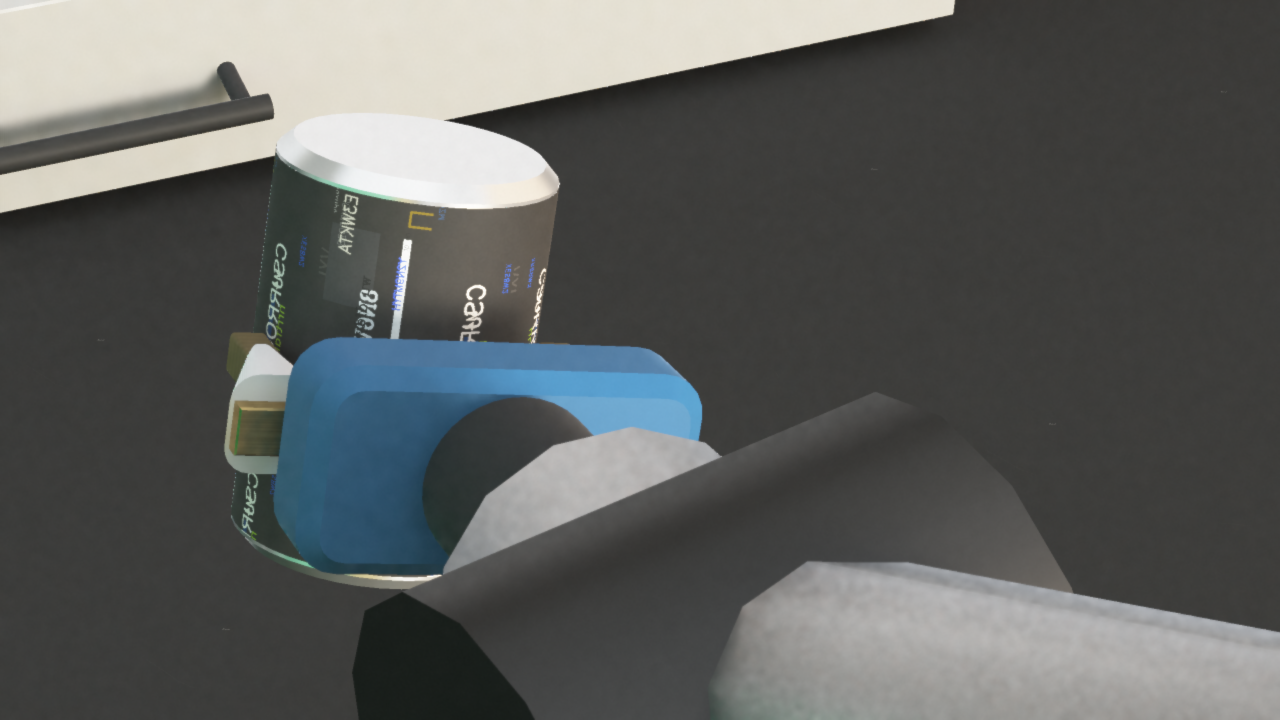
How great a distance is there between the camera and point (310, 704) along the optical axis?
1359 mm

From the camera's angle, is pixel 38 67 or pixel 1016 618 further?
pixel 38 67

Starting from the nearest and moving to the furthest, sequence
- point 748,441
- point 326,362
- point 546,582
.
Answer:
point 546,582
point 326,362
point 748,441

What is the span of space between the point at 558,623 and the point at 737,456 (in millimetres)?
69

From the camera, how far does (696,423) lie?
0.90 metres

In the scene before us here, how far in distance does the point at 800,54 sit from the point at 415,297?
0.77 metres

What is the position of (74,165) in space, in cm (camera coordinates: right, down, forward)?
(-23.8, -8.2, 154.3)

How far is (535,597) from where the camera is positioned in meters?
0.71

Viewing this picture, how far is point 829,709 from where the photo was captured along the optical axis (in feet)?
2.21

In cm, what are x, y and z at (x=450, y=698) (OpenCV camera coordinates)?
(-3.7, 6.6, 71.9)

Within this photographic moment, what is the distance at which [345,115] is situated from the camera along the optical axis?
972mm

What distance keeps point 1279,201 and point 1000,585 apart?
945 millimetres

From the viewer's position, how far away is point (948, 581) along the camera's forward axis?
0.70 meters

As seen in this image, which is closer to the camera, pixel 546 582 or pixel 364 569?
pixel 546 582

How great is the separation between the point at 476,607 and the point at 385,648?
1.58 inches

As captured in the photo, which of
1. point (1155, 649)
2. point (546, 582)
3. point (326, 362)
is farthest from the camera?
point (326, 362)

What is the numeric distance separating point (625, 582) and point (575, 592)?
0.01m

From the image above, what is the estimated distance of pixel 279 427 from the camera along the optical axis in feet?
2.92

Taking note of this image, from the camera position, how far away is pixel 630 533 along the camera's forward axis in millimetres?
726

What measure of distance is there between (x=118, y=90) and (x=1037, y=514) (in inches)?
16.50

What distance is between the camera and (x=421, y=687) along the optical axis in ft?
2.40

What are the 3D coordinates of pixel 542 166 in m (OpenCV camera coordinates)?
(-0.025, -0.050, 0.952)

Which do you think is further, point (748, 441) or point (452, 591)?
point (748, 441)
